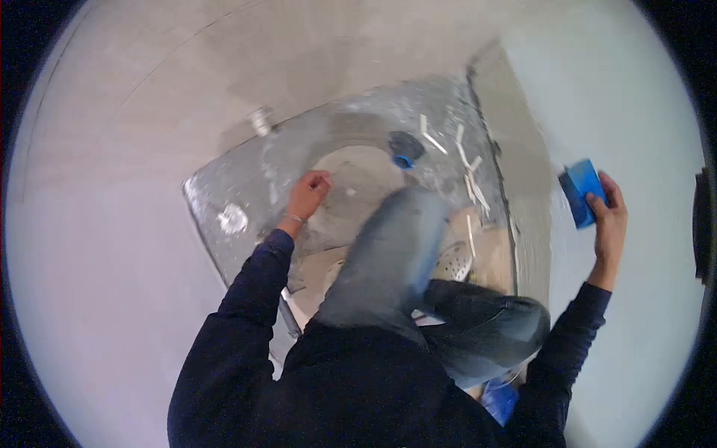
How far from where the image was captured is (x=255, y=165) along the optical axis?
0.640 m

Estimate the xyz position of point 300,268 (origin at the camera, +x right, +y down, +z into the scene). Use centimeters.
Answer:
(-19.0, 13.7, 71.7)

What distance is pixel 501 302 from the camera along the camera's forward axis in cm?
38.1

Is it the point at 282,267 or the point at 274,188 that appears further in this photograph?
the point at 274,188

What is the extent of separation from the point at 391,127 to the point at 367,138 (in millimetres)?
77

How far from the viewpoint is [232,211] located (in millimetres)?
662

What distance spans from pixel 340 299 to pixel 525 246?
2.056ft

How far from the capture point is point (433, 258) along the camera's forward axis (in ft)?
1.522

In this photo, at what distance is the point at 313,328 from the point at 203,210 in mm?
549

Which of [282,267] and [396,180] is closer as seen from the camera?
[282,267]

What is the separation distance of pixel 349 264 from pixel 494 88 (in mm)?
599

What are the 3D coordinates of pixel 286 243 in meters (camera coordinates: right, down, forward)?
(-0.133, 0.031, 0.403)

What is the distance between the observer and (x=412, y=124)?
0.618m

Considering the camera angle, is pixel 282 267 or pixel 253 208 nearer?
pixel 282 267

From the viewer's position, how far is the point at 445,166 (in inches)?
25.76

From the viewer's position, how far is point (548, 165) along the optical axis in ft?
1.316

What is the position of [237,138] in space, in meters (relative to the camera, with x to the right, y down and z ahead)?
(-0.352, -0.252, 0.565)

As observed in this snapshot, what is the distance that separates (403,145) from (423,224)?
0.307 meters

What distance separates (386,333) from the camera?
1.306 ft

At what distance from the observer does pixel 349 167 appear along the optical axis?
615 millimetres

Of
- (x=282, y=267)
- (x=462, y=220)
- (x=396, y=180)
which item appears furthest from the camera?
(x=462, y=220)

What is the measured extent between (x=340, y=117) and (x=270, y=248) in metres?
0.424

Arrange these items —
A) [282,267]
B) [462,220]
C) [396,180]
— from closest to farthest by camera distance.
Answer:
[282,267] < [396,180] < [462,220]
